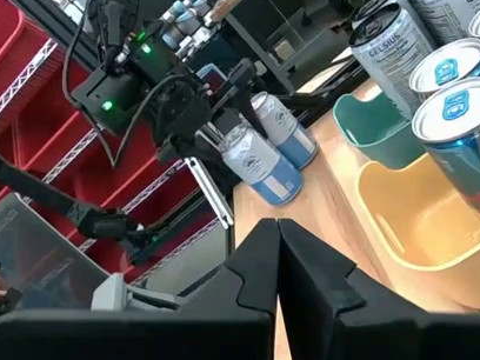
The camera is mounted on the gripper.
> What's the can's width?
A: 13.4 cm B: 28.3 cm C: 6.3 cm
C
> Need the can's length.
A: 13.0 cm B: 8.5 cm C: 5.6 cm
A
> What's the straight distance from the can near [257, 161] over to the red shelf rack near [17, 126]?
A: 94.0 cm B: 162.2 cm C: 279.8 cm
B
